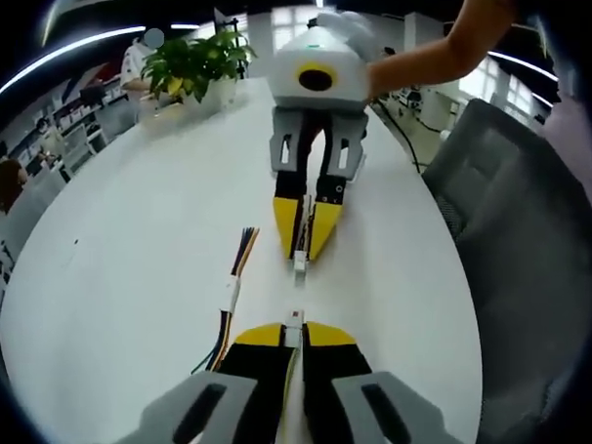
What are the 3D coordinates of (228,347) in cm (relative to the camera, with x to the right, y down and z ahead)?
(-5.4, 9.9, 13.4)

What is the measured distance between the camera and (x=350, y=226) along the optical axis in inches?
8.65

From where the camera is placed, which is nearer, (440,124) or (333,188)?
(333,188)

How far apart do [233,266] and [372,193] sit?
0.194 m

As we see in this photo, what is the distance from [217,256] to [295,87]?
0.171 meters

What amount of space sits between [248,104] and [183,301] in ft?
2.266

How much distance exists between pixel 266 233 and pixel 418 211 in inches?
7.64

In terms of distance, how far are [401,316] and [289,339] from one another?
10.0 centimetres

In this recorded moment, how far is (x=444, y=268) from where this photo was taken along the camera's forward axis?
17.3 cm

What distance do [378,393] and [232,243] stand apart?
0.192 meters

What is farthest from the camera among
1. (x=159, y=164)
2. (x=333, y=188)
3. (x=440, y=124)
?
(x=440, y=124)

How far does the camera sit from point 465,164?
0.212 m

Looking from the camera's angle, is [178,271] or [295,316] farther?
[178,271]

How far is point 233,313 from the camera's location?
0.156 m

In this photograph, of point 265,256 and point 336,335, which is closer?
point 336,335

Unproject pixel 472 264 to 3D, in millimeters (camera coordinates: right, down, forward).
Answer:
(229, 54, 190)

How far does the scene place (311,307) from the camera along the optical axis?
15.9cm

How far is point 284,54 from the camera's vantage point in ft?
0.342

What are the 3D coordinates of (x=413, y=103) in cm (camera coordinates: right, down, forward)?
(246.3, -250.7, 329.2)

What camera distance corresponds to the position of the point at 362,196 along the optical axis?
0.255 m

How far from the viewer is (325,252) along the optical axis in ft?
0.650

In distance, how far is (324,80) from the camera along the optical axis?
0.387 ft

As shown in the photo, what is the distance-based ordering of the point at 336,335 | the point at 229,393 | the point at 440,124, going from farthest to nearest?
the point at 440,124 → the point at 336,335 → the point at 229,393
